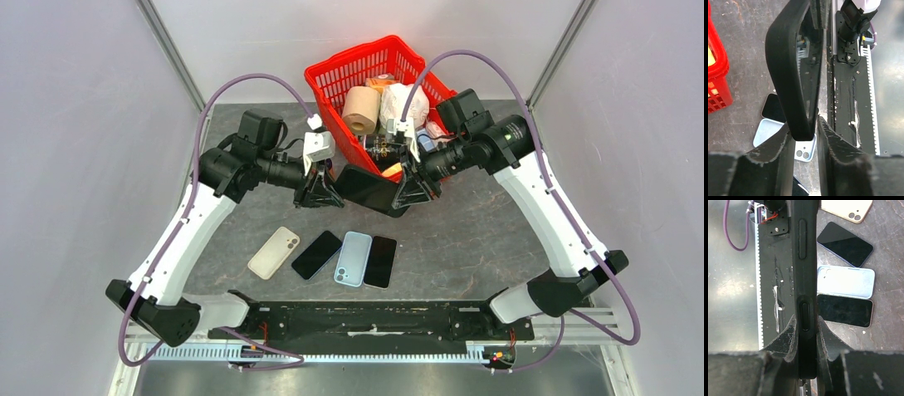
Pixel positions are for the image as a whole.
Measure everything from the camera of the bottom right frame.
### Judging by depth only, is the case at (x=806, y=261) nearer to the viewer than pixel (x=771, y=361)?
No.

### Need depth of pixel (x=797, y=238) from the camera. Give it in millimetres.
About 84 mm.

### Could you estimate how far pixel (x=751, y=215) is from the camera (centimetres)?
About 57.3 cm.

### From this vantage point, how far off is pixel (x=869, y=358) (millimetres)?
About 34 mm.

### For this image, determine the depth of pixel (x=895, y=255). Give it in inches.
About 16.9 in.

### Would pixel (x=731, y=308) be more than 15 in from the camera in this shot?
Yes.

